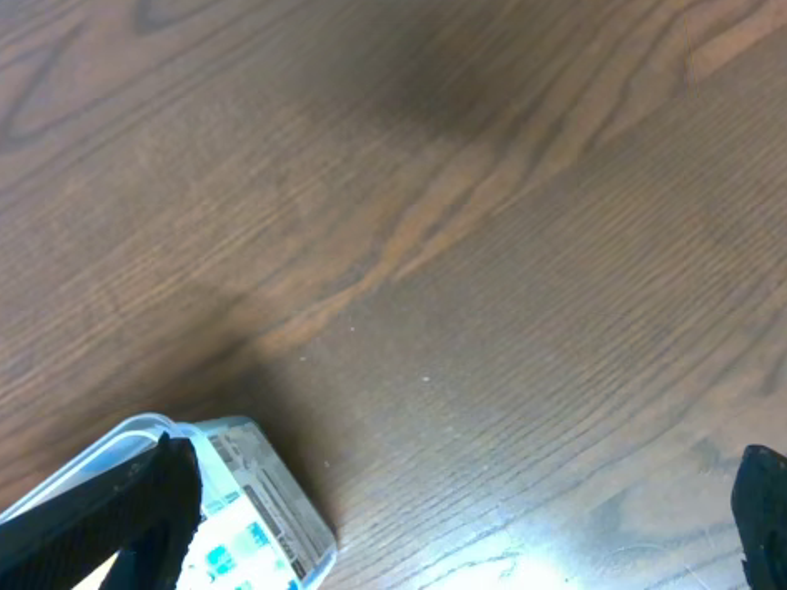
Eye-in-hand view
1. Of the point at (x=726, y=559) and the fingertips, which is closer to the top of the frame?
The fingertips are nearer the top of the frame than the point at (x=726, y=559).
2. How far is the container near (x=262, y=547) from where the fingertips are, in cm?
23.0 centimeters in a straight line.
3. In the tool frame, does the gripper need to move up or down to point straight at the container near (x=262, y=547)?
Go down.
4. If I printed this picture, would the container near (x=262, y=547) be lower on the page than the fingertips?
Yes.
